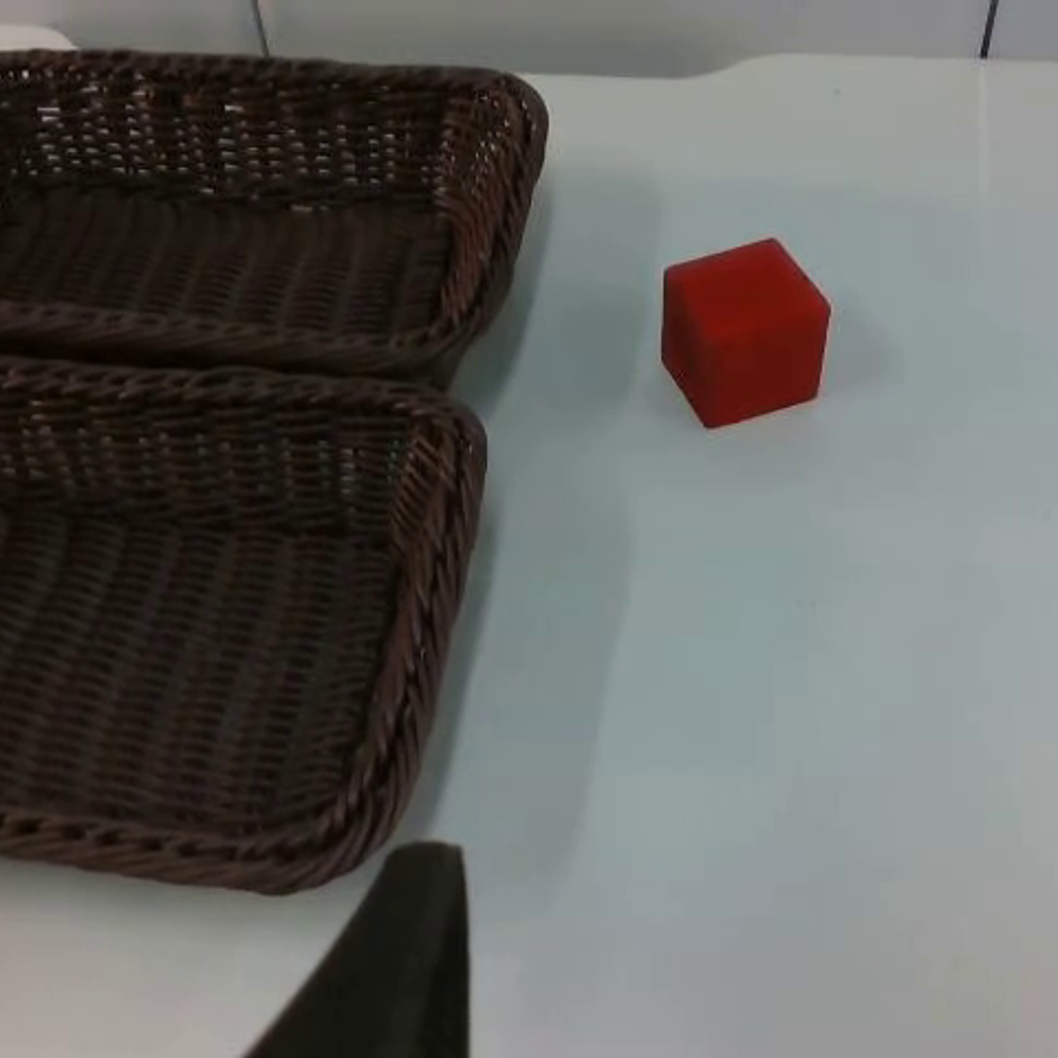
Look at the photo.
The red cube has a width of 0.07 metres.
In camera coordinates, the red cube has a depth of 0.51 metres.
